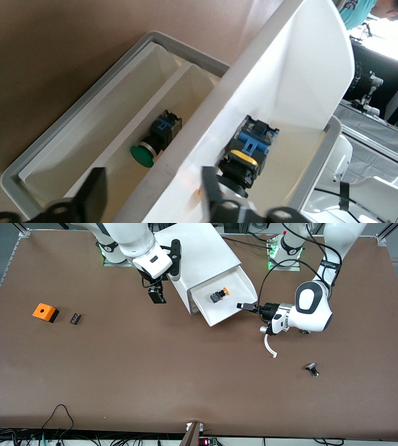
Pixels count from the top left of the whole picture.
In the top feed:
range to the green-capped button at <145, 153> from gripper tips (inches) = 8.5
